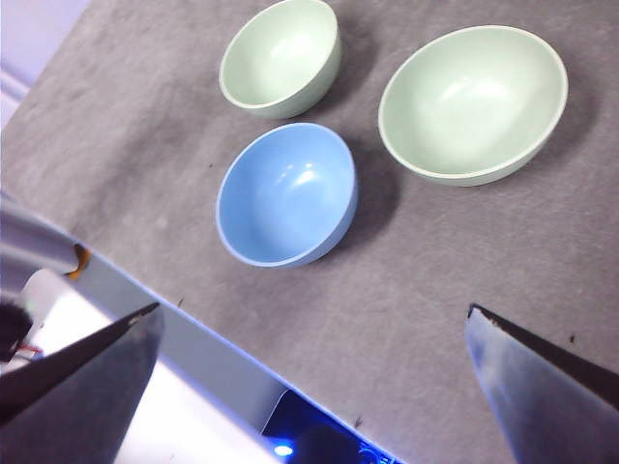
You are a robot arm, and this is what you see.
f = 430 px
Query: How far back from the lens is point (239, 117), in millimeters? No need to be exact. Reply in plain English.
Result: The depth of point (239, 117) is 516 millimetres.
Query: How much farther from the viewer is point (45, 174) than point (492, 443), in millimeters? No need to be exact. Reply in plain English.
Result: The offset in depth of point (45, 174) relative to point (492, 443) is 353 millimetres.
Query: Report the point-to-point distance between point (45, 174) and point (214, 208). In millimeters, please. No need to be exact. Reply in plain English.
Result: The real-world distance between point (45, 174) and point (214, 208) is approximately 337 millimetres.
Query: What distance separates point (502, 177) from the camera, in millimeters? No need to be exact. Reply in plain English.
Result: The photo places point (502, 177) at a depth of 325 millimetres.
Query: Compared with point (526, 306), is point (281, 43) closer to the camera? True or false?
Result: False.
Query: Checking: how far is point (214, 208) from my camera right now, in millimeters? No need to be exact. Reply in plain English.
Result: Looking through the camera, point (214, 208) is about 480 millimetres away.
